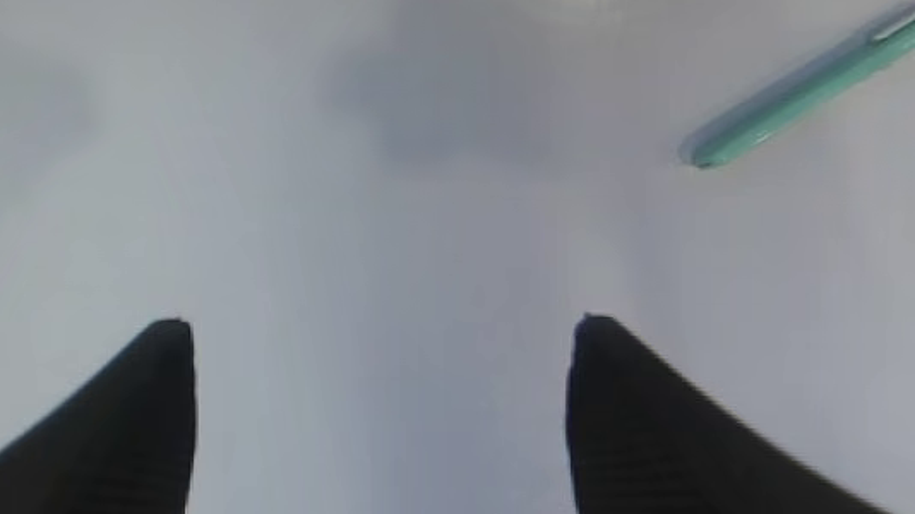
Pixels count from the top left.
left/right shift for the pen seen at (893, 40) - Right 20.4cm
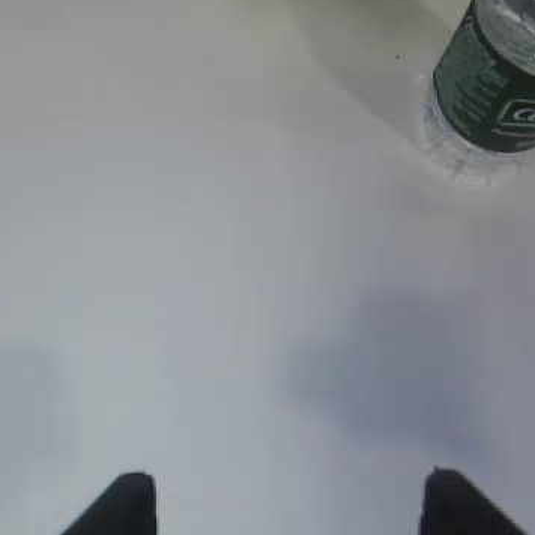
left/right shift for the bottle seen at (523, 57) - Right 8.6cm
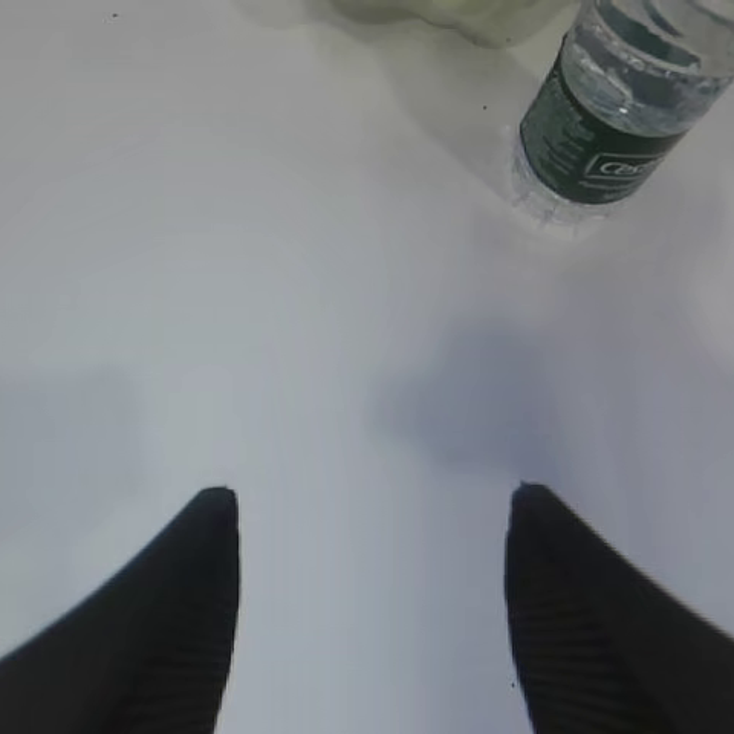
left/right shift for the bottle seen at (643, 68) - Right 9.2cm
